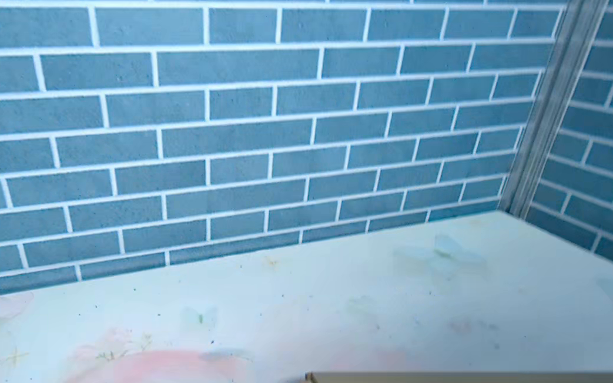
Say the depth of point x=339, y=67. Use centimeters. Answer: approx. 58.1 centimeters
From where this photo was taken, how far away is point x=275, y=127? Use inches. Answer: approx. 22.2 inches
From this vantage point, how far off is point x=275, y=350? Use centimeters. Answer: approx. 39.6 centimeters
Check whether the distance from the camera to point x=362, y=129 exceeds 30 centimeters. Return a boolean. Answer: true
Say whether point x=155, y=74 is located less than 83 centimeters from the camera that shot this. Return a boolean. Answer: true
